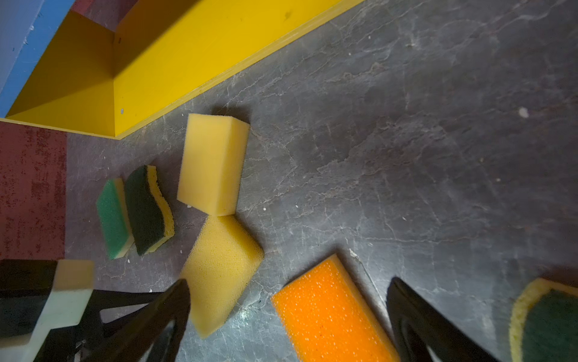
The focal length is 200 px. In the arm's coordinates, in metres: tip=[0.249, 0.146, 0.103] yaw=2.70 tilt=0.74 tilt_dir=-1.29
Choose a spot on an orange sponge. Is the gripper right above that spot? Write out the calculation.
Orange sponge: at (328, 313)
Going straight down, the gripper lands at: (343, 248)
Gap right in the image: about -0.006 m
Gap up in the image: about -0.043 m
Image right, in the arm's axes = (cos(yaw), sin(yaw)) = (cos(2.70), sin(2.70)) = (-0.904, 0.427)
Image up, in the arm's axes = (-sin(yaw), cos(yaw)) = (-0.427, -0.904)
Move = gap right * image right + gap up * image up = -0.006 * (-0.904, 0.427) + (-0.043) * (-0.427, -0.904) = (0.024, 0.036) m
New position = tip + move = (0.249, 0.146) + (0.024, 0.036) = (0.273, 0.182) m
Distance to move = sqrt(0.024^2 + 0.036^2) = 0.043 m
Lined up (within 0.02 m)? 0.043 >= 0.02, so no
